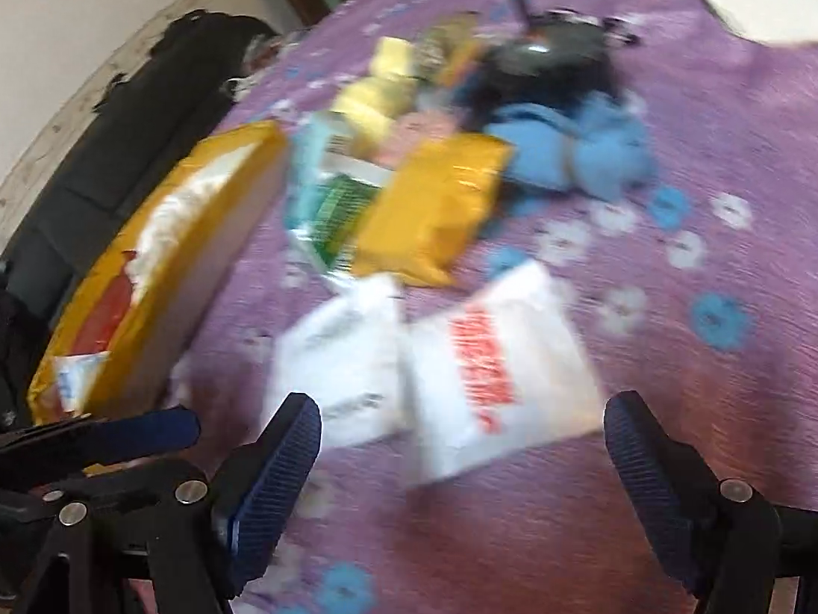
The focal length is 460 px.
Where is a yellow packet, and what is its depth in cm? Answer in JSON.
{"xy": [439, 198], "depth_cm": 19.4}
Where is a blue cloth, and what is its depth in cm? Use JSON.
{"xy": [596, 154], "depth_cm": 18.5}
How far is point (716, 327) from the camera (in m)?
0.15
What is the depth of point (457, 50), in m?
0.24
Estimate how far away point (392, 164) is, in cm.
25.9
